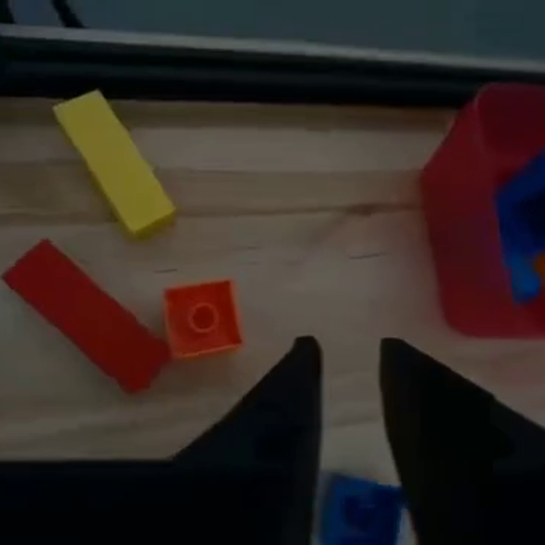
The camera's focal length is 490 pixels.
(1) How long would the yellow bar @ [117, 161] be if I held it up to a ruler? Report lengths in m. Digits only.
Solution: 0.074
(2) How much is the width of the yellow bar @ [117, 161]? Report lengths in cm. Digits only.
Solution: 2.6
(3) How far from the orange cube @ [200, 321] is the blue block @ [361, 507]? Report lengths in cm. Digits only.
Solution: 11.6
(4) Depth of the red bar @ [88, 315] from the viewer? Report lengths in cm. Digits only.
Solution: 21.2
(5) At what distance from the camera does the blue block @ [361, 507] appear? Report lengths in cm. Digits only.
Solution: 23.1
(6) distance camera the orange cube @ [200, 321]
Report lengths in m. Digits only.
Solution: 0.219
